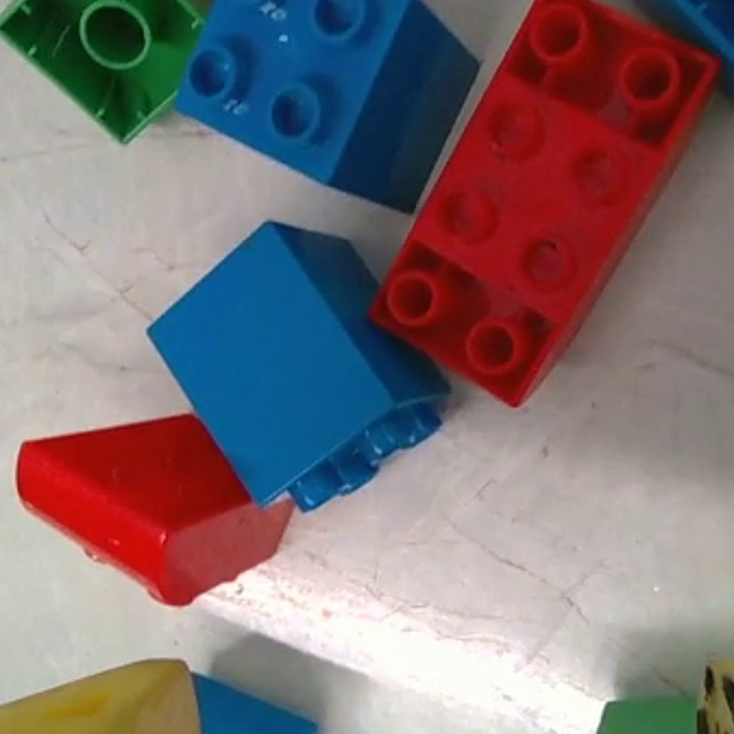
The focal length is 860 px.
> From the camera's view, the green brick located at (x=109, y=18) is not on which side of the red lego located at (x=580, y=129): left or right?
right
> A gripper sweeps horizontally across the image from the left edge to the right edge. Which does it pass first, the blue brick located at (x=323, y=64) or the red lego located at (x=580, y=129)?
the blue brick
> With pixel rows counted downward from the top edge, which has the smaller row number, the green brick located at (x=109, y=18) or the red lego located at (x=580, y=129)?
the green brick
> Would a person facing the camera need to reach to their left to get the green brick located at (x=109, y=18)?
no
